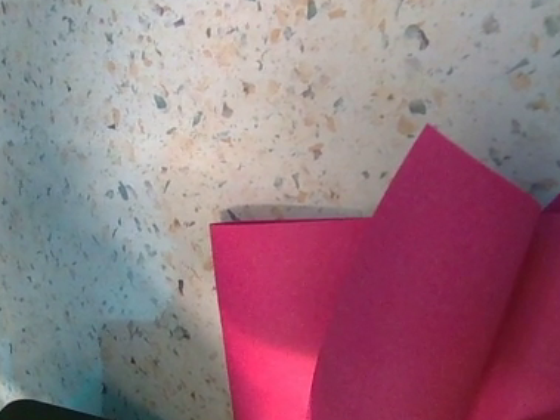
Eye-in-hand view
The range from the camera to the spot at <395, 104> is 10 centimetres.
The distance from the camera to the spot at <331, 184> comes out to 11 centimetres.
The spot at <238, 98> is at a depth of 12 centimetres.
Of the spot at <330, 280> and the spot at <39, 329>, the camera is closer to the spot at <330, 280>.
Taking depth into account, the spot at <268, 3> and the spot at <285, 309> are 6 centimetres apart.
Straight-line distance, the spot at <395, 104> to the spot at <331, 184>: 2 centimetres.
